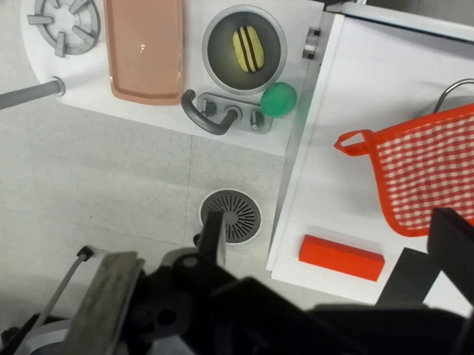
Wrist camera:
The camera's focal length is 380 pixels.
Order the sponge located at [249, 49] and the red block located at [341, 257] by distance to the camera: which is closest?

the red block

Set the gripper width for the red block located at [341, 257]: how wide is it?

around 3.2 centimetres

How much length does the red block located at [341, 257] have?

around 9.4 centimetres

